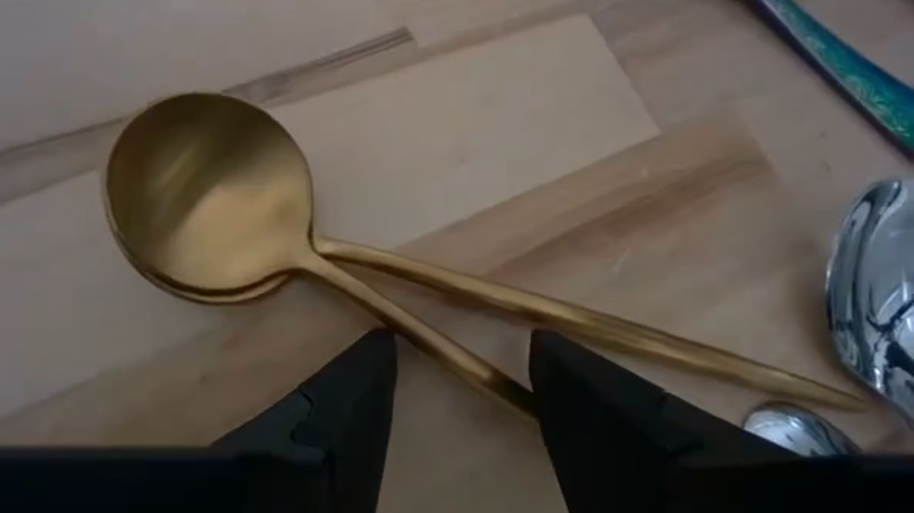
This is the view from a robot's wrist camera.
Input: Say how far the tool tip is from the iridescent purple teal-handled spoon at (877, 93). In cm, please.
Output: My estimate: 14.9 centimeters.
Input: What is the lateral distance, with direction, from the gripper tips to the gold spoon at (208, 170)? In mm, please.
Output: My estimate is 54 millimeters left.
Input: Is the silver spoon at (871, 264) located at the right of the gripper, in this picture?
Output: Yep.
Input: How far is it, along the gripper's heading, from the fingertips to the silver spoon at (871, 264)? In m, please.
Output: Approx. 0.019 meters.
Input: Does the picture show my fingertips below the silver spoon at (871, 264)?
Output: Yep.
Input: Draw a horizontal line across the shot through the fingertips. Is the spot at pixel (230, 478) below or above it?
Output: In the shot, the spot at pixel (230, 478) is below the fingertips.
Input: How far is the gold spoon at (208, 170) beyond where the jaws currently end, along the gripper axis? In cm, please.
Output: Roughly 0.5 centimeters ahead of the tips.
